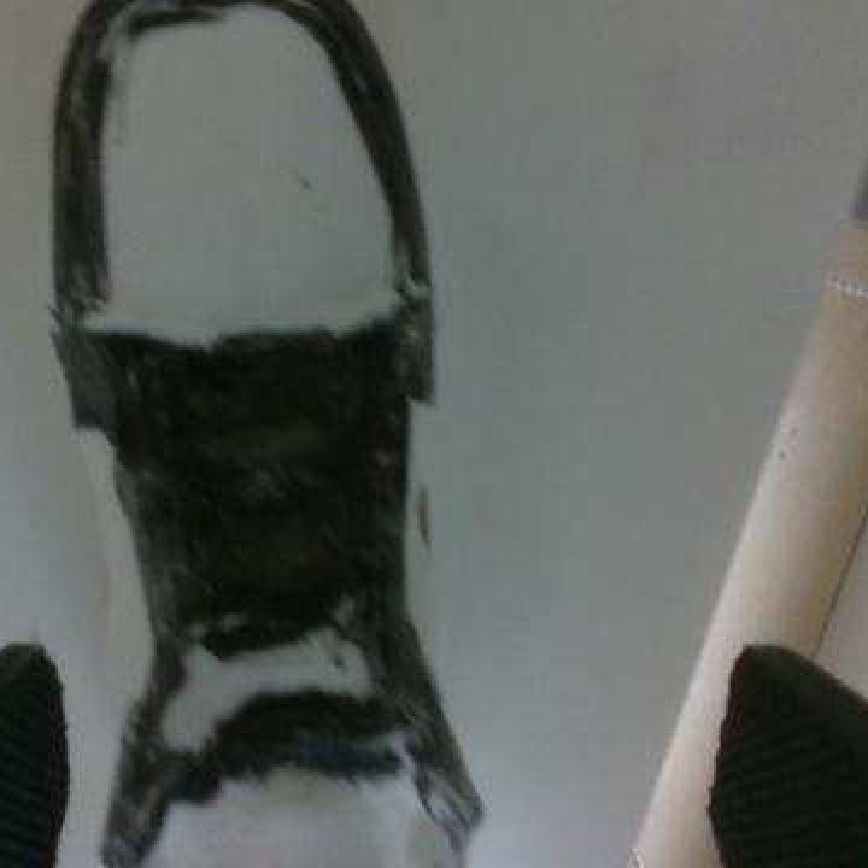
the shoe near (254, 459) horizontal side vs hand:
left
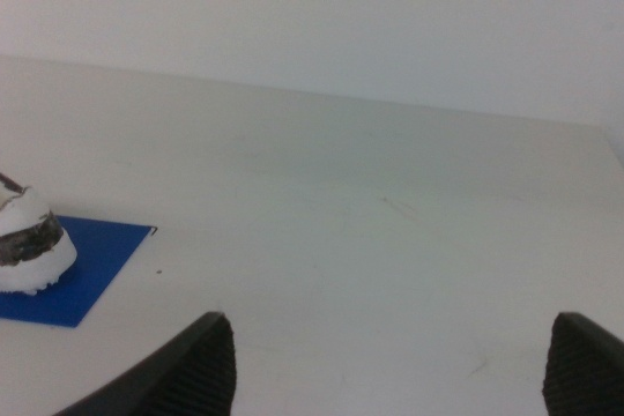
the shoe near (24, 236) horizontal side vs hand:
left
